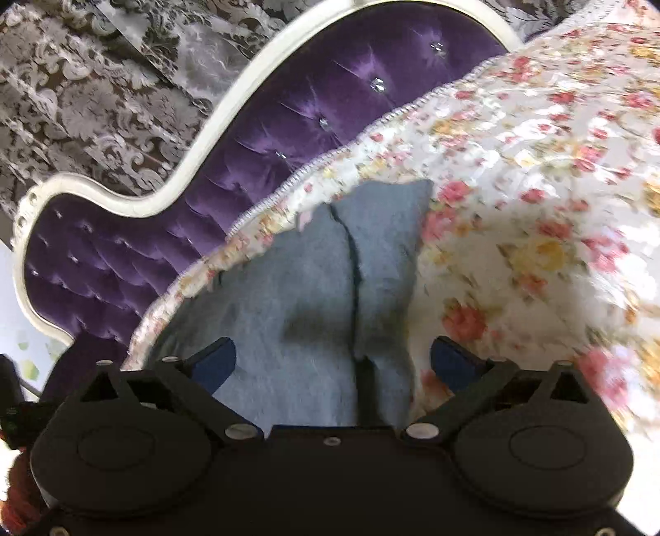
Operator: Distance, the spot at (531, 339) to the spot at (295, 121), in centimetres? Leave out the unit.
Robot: 39.9
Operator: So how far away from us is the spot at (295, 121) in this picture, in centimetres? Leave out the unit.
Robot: 39.7
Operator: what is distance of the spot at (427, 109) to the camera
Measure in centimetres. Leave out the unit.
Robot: 28.9
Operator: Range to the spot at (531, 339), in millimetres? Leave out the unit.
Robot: 106
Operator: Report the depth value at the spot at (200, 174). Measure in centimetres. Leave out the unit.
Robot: 49.4
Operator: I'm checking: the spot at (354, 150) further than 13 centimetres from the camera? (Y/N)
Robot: Y.
